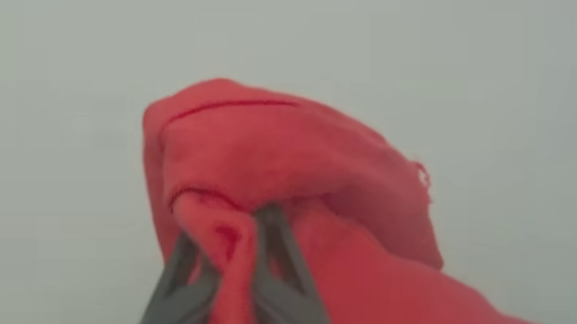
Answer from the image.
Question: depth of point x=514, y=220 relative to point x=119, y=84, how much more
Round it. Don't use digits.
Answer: Eighteen centimetres

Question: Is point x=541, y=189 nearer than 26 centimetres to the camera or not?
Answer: No

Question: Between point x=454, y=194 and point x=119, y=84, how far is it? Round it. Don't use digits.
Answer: Thirty-five centimetres

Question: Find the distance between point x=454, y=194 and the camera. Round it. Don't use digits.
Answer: Fifty-five centimetres

